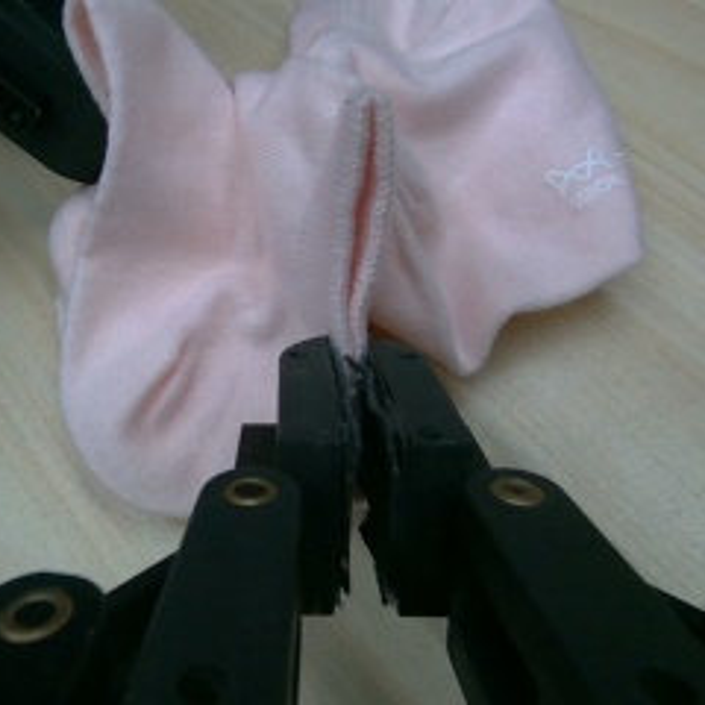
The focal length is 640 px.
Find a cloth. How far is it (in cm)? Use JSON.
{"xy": [383, 186], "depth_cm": 9.1}
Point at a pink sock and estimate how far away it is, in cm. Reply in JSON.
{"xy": [218, 242], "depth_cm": 11.5}
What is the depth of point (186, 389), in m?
0.104
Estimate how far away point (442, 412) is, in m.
0.078
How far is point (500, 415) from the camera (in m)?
0.124
